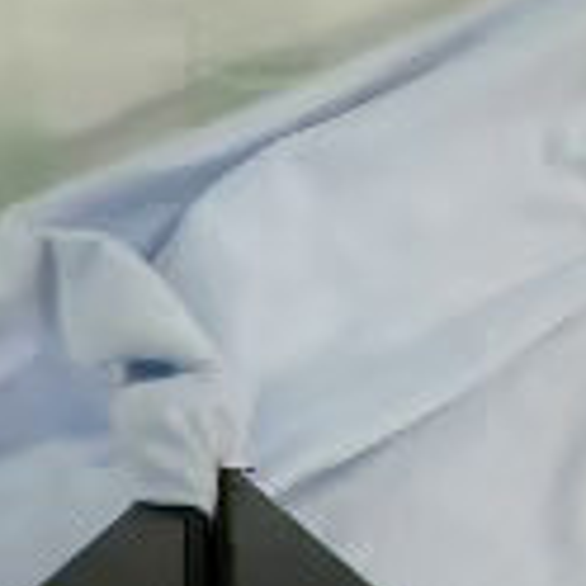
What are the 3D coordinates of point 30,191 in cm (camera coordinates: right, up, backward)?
(-6.2, 2.4, -26.6)

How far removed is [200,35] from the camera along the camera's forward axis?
289 millimetres

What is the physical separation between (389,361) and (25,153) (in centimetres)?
11.4

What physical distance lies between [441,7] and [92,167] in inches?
4.58

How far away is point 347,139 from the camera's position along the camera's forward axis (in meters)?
0.297

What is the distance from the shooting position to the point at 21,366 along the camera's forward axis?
25.0 cm

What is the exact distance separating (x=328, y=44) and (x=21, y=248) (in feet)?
0.350

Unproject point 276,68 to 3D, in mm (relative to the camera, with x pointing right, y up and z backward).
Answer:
(-4, 59, -300)

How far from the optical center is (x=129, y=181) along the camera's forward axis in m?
0.264

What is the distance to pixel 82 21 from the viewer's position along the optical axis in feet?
0.895

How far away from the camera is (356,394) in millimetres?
308

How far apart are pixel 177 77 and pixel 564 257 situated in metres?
0.131

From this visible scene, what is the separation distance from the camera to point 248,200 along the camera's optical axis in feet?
0.924

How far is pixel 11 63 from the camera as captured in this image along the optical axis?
264 millimetres

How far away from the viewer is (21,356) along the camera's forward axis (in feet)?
0.821

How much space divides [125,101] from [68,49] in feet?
0.060

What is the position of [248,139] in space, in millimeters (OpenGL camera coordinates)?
(-11, 38, -281)
